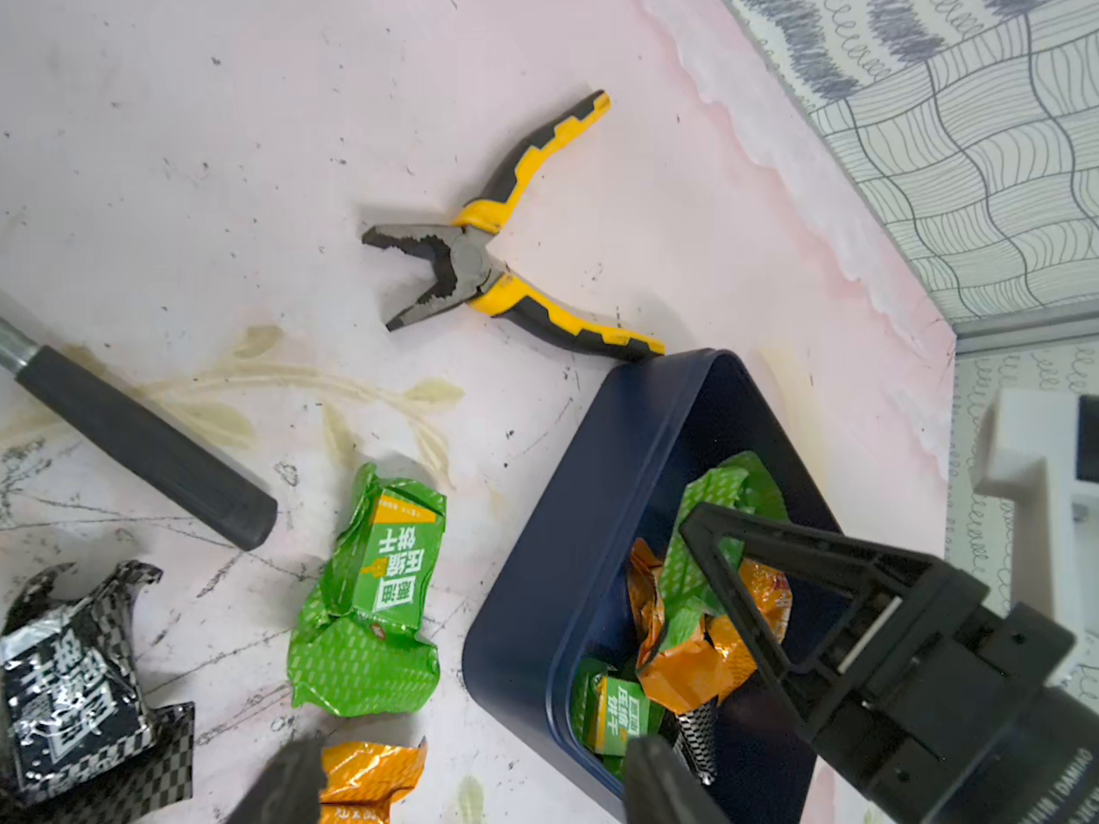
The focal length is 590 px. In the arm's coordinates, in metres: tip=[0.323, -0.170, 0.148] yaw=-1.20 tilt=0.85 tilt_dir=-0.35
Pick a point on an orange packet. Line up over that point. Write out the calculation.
Orange packet: at (371, 772)
Where the gripper would land: (242, 646)
Offset right in the image ≈ 0.039 m
Offset up in the image ≈ -0.041 m
Image right, in the arm's axes = (cos(yaw), sin(yaw)) = (cos(-1.20), sin(-1.20)) = (0.362, -0.932)
Image up, in the arm's axes = (-sin(yaw), cos(yaw)) = (0.932, 0.362)
Move = offset right * image right + offset up * image up = 0.039 * (0.362, -0.932) + (-0.041) * (0.932, 0.362) = (-0.024, -0.051) m
New position = tip + move = (0.323, -0.170) + (-0.024, -0.051) = (0.299, -0.221) m
Length of the move = sqrt((-0.024)^2 + (-0.051)^2) = 0.056 m
Lined up before moving (within 0.02 m)? 0.056 >= 0.02, so no
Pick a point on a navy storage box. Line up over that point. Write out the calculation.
Navy storage box: at (680, 412)
Where the gripper would land: (242, 646)
Offset right in the image ≈ 0.159 m
Offset up in the image ≈ 0.082 m
Image right, in the arm's axes = (cos(yaw), sin(yaw)) = (cos(-1.20), sin(-1.20)) = (0.362, -0.932)
Image up, in the arm's axes = (-sin(yaw), cos(yaw)) = (0.932, 0.362)
Move = offset right * image right + offset up * image up = 0.159 * (0.362, -0.932) + 0.082 * (0.932, 0.362) = (0.134, -0.119) m
New position = tip + move = (0.323, -0.170) + (0.134, -0.119) = (0.457, -0.289) m
Length of the move = sqrt(0.134^2 + (-0.119)^2) = 0.179 m
Lined up before moving (within 0.02 m)? 0.179 >= 0.02, so no
